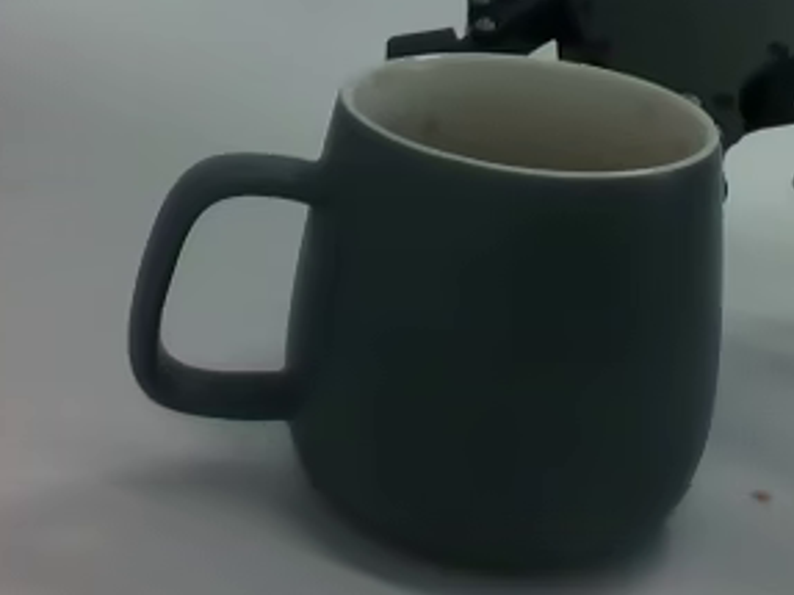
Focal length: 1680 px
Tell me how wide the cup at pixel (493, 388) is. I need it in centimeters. Just about 11.7 centimeters.
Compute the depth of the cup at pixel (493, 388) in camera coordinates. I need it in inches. 12.5 inches or so.
